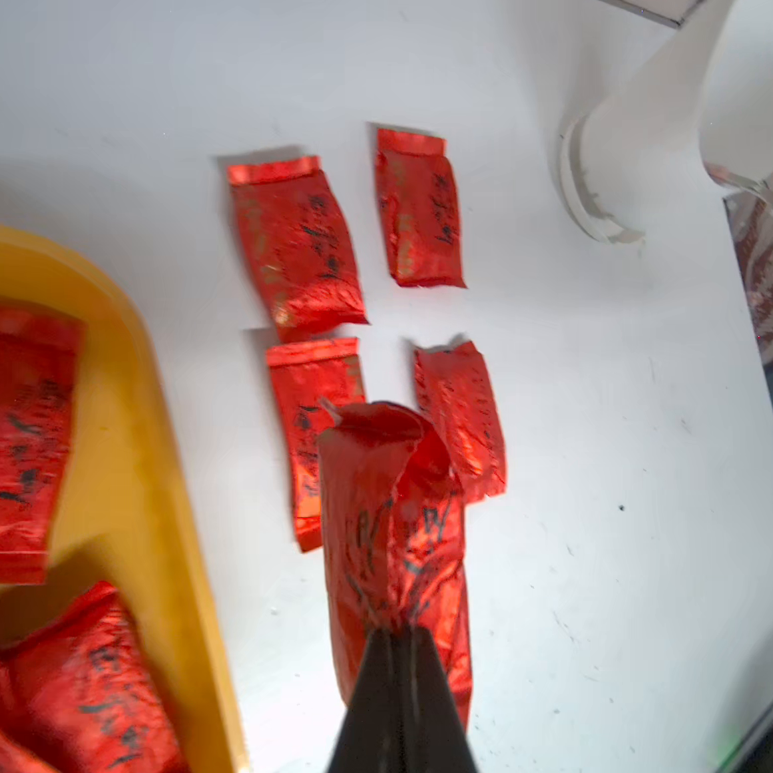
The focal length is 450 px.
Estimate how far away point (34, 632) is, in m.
0.18
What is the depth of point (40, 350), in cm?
18.5
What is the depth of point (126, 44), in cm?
24.1
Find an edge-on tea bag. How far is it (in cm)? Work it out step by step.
Position in the image: (295, 240)
Edges: (276, 162), (318, 333)
Apparent span = √((318 − 276)² + (333 − 162)²) = 176 px
Physical span ≈ 9.4 cm
Depth = focal length × physical span ÷ apparent span = 450 × 9.4 ÷ 176 = 24.0 cm
